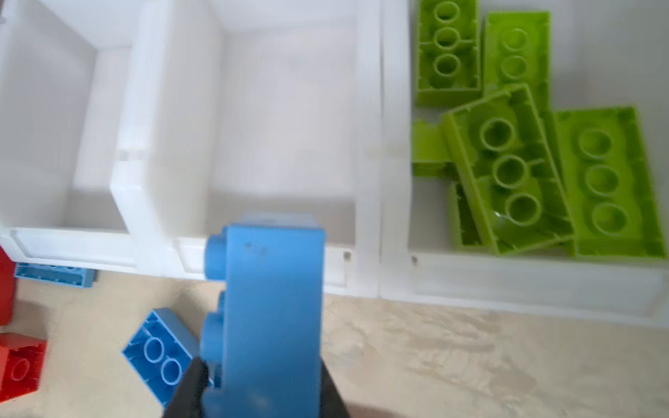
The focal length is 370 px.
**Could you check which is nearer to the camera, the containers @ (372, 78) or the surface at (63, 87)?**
I'd say the containers @ (372, 78).

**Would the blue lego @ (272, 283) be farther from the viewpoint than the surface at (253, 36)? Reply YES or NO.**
NO

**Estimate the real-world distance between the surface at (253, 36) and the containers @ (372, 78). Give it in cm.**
13.6 centimeters or so.

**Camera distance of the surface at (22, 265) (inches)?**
Depth: 9.3 inches.

